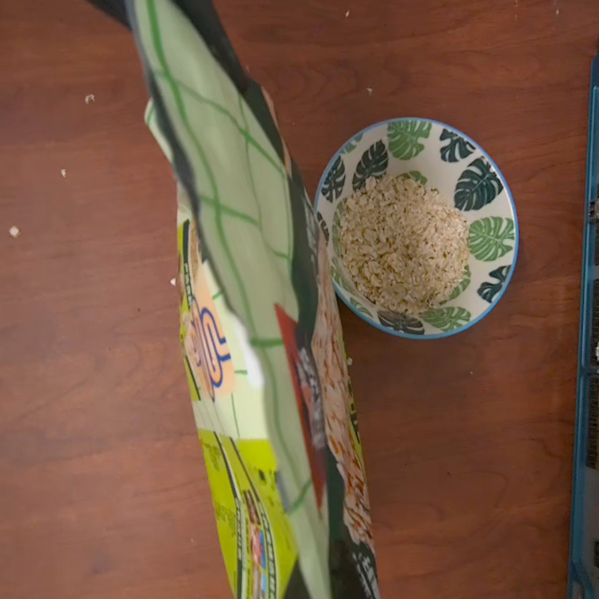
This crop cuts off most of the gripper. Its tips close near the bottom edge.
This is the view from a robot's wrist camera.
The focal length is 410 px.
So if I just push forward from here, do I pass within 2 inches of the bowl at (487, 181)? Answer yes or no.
no
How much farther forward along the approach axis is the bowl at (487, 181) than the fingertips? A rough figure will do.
approximately 8 inches
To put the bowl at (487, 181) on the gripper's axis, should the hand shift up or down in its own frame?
up
